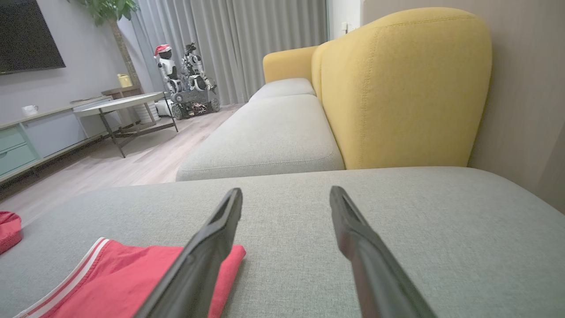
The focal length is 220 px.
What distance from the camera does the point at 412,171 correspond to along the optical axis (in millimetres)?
459

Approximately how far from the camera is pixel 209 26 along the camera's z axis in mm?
3251

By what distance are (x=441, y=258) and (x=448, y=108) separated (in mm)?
393

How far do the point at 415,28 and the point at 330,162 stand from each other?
1.221 ft

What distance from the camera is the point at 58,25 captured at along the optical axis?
2.179m

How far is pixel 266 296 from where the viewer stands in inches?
9.57

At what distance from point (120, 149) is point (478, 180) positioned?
7.897 ft

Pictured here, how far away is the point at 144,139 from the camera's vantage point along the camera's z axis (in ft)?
8.019

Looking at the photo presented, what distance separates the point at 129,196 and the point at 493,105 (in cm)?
87.9

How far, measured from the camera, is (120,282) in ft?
0.786

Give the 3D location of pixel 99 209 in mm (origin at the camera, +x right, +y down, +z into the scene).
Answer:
(-406, 72, 474)

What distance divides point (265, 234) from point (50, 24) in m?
3.408

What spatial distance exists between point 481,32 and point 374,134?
29.4 cm

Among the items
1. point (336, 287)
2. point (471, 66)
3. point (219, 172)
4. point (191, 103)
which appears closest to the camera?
point (336, 287)

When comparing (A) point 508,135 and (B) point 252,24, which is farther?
(B) point 252,24

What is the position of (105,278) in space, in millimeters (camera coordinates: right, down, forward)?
(-212, 121, 252)

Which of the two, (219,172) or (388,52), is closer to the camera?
(388,52)

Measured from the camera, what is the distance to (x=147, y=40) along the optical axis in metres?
3.372

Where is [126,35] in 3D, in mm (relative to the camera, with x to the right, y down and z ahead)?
(-2314, -2105, 3127)

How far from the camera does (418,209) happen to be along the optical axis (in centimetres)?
33.6

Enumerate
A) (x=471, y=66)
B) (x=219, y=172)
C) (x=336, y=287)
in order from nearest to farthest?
(x=336, y=287)
(x=471, y=66)
(x=219, y=172)

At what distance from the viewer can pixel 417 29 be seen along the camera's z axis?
1.440 ft

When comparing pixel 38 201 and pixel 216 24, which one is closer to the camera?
pixel 38 201
